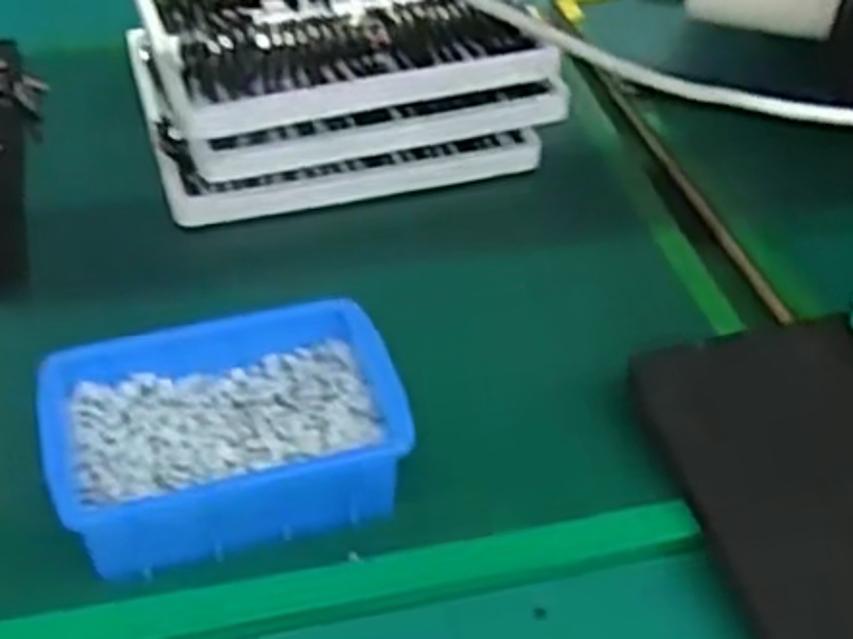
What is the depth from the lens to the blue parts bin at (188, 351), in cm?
51.7
